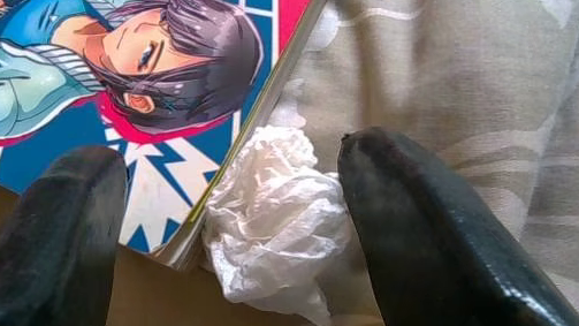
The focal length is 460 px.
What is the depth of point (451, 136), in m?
0.111
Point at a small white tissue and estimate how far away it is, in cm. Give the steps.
Location: (271, 225)
Edges: (259, 309), (300, 130)
Apparent size = sqrt((300 - 259)^2 + (309 - 130)^2) = 184 px
Real size ≈ 4.4 cm
Depth = focal length * real size / apparent size = 460 * 4.4 / 184 = 11.0 cm
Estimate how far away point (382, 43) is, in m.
0.129
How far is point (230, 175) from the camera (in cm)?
11.4
